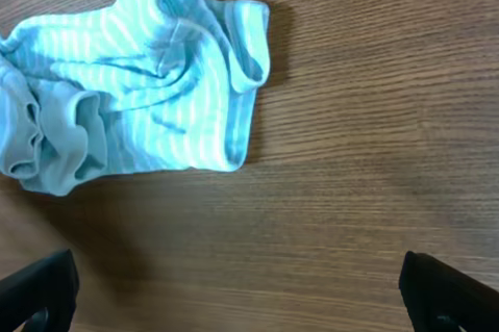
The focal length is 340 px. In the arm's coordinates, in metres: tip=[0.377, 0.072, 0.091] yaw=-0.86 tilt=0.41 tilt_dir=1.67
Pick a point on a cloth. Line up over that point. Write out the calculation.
Cloth: at (123, 81)
Going straight down, the gripper lands at: (309, 172)
Error right in the picture ≈ -0.108 m
Error up in the picture ≈ 0.049 m
Picture right, in the arm's axes = (cos(yaw), sin(yaw)) = (cos(-0.86), sin(-0.86)) = (0.652, -0.758)
Picture up, in the arm's axes = (-sin(yaw), cos(yaw)) = (0.758, 0.652)
Move = error right · picture right + error up · picture up = -0.108 · (0.652, -0.758) + 0.049 · (0.758, 0.652) = (-0.033, 0.114) m
New position = tip + move = (0.377, 0.072) + (-0.033, 0.114) = (0.344, 0.186) m
Length of the move = √((-0.033)² + 0.114²) = 0.119 m
Lined up before the move (within 0.02 m)? 0.119 ≥ 0.02, so no
